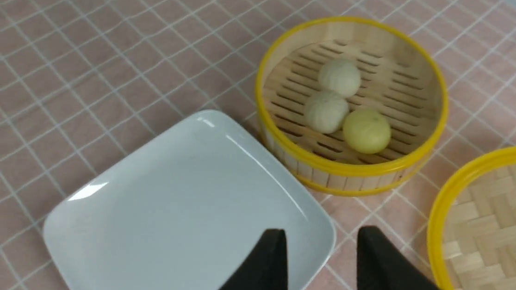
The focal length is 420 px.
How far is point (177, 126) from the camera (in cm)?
50.8
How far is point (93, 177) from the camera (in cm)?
49.5
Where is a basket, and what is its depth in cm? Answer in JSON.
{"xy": [401, 91], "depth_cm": 53.8}
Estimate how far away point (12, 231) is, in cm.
46.0
